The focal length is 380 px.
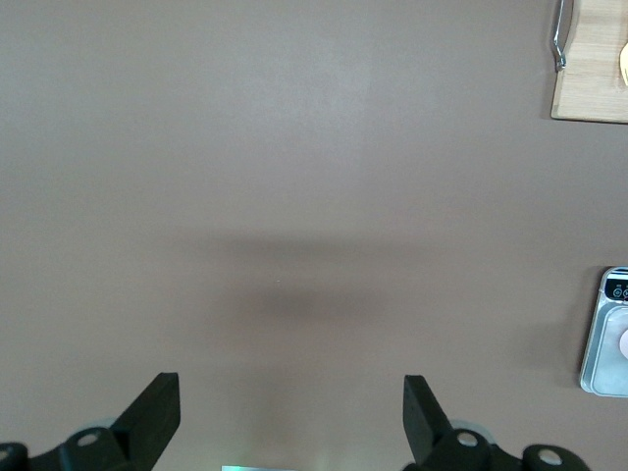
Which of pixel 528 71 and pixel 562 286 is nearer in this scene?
pixel 528 71

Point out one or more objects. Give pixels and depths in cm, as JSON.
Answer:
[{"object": "scale", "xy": [608, 334], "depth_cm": 55.1}, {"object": "table", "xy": [289, 396], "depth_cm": 61.5}]

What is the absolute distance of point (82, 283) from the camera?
1.898 feet

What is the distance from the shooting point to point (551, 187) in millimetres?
539

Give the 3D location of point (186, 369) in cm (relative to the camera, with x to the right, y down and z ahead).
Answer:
(-20.9, 20.8, 60.7)

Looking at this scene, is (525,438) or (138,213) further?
(525,438)

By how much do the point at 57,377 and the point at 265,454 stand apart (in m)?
0.36

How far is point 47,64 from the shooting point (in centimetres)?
51.2

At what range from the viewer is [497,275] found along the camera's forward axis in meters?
0.57

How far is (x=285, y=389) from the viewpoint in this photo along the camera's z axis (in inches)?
24.11

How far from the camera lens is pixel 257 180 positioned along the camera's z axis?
54.2 cm

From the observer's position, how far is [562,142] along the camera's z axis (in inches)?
20.71

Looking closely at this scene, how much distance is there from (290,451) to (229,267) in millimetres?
336

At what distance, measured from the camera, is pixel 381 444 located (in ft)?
2.07

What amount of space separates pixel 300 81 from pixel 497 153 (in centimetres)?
29.1

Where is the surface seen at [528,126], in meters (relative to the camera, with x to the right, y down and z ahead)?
(0.292, -0.157, 0.522)

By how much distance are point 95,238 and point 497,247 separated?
0.60 m

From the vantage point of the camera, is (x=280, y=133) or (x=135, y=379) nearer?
(x=280, y=133)
